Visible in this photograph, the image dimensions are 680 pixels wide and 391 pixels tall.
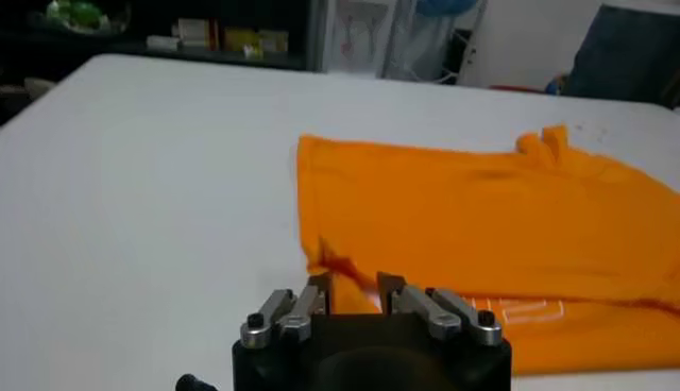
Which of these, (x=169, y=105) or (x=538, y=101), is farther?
(x=538, y=101)

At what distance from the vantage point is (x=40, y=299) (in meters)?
0.25

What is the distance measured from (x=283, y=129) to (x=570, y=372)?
40.8cm

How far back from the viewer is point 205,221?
1.072 feet

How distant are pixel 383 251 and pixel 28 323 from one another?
0.874 ft

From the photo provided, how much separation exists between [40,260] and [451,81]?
6.312 ft

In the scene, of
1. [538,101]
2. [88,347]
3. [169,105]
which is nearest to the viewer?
[88,347]

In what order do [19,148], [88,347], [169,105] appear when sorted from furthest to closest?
[169,105] → [19,148] → [88,347]

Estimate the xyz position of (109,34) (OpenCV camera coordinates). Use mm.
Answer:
(-1015, -713, 1502)

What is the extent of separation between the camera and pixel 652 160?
0.57 m

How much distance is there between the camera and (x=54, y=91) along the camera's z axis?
477 millimetres

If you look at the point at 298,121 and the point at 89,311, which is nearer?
the point at 89,311

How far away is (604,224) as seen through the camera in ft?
1.33

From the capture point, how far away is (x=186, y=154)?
40.5 cm

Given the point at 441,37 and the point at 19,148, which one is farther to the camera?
the point at 441,37

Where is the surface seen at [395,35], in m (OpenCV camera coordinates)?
(0.292, -0.908, 1.936)

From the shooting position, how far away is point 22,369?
0.693 feet

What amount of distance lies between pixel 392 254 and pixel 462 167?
0.640 ft

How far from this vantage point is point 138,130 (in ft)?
1.42

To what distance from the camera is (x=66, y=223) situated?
0.30m

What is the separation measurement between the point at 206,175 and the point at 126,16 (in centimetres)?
172.4

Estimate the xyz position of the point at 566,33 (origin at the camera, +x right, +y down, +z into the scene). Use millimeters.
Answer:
(1331, -983, 2056)

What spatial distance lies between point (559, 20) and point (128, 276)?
2495 millimetres
